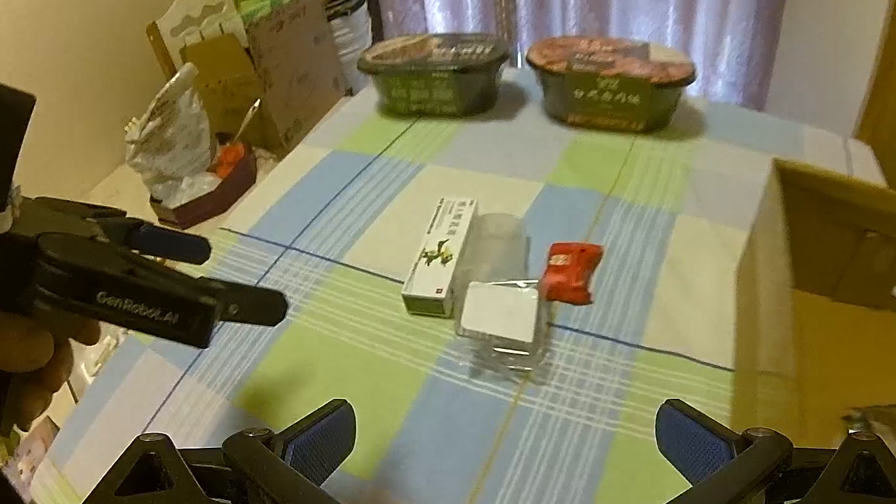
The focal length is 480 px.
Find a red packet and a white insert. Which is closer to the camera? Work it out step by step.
Red packet: at (570, 273), depth ≈ 39.4 cm
White insert: at (503, 323), depth ≈ 34.5 cm
Compare the depths: 34.5 < 39.4
Closer: white insert
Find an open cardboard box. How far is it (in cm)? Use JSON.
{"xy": [847, 307], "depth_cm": 35.9}
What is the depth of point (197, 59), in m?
0.955
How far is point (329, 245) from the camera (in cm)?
46.1
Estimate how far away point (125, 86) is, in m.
1.131
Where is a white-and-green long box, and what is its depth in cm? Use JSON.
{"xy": [439, 259], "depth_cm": 40.3}
